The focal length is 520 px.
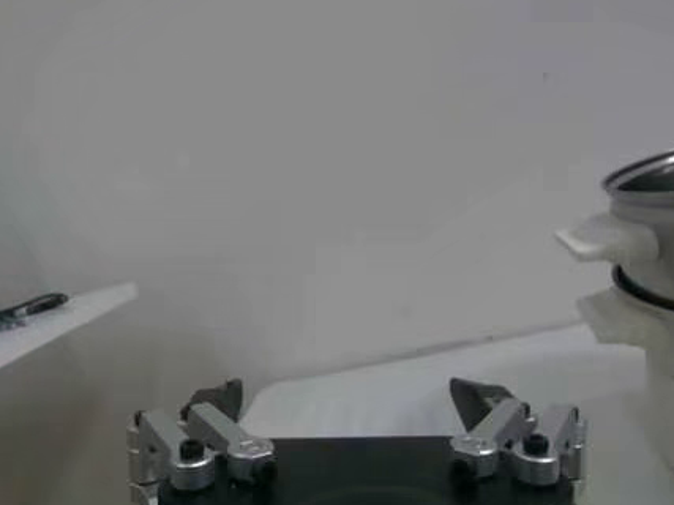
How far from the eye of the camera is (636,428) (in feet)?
1.487

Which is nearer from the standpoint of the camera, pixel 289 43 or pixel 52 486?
pixel 289 43

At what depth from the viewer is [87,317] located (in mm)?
572

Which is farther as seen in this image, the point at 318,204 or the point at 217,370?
the point at 217,370

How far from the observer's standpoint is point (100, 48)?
0.722 m

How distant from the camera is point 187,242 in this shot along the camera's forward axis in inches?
29.86

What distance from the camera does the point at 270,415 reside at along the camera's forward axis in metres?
0.661

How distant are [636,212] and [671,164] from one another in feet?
0.502

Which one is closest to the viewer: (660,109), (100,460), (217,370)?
(660,109)

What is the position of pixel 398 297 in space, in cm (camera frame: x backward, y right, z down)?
(-73.0, 8.6, 6.3)

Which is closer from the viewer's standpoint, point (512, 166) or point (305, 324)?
point (512, 166)

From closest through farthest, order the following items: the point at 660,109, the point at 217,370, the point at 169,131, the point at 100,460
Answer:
the point at 660,109 → the point at 169,131 → the point at 217,370 → the point at 100,460

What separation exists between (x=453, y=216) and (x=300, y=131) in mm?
235

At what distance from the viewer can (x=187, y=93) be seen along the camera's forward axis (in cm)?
71.7

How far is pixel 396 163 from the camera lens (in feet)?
2.282

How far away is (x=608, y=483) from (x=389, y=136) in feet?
1.520

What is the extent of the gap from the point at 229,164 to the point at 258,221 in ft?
0.290

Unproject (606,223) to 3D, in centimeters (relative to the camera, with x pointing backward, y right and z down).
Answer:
(-36.0, 18.5, -2.0)

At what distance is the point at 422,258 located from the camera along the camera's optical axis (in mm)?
715

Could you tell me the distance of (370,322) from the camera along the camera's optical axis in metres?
0.743

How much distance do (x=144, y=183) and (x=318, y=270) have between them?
0.931 feet

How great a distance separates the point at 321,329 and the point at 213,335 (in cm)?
16.8

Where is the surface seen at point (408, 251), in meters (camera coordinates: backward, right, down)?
(-0.716, 0.097, -0.001)
